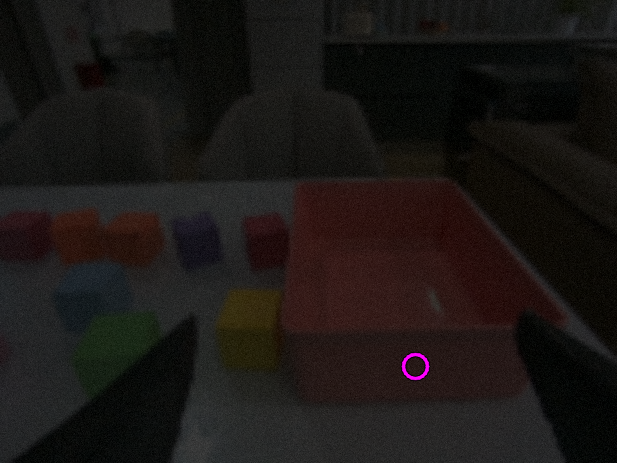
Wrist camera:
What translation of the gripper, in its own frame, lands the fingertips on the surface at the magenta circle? Right: 0.088 metres / down: 0.204 metres / forward: 0.164 metres
